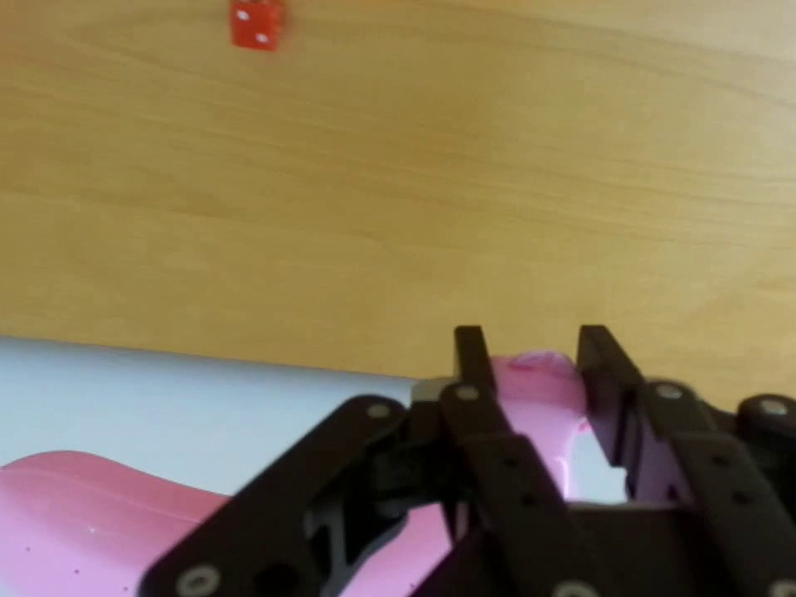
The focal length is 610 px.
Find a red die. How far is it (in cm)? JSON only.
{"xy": [251, 38], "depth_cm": 22.5}
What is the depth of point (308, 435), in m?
0.111
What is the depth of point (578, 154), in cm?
26.4
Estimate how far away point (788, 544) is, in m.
0.077
